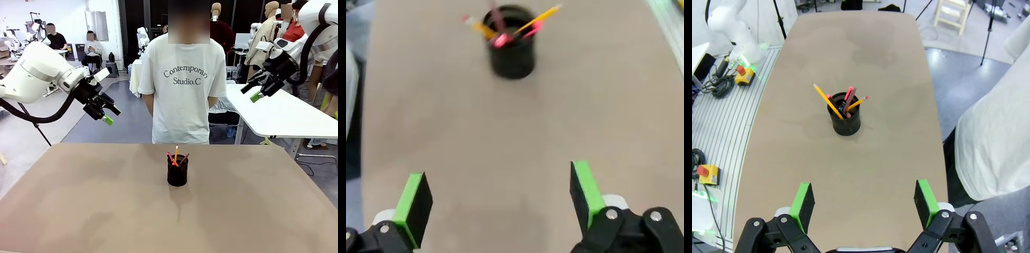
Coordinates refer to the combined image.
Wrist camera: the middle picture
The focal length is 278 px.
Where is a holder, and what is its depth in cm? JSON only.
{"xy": [512, 53], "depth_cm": 39.9}
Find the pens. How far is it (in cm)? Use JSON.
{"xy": [500, 41], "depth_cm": 37.3}
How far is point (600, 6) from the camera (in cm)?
52.2
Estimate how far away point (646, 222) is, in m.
0.088
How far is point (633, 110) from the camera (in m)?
0.426
